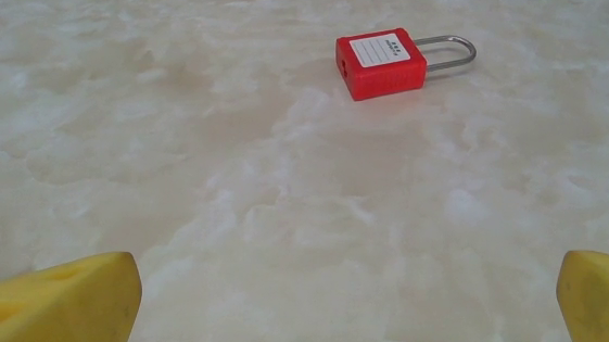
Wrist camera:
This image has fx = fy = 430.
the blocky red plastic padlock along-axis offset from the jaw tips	16.6 cm
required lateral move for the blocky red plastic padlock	right
